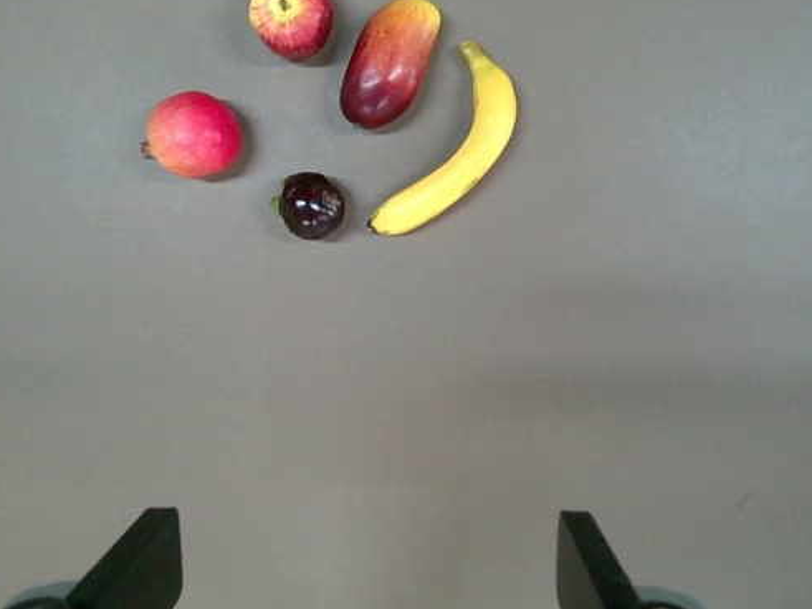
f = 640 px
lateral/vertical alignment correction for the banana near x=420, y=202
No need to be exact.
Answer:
right 0.02 m, up 0.11 m
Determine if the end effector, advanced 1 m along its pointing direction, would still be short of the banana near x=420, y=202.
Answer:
no
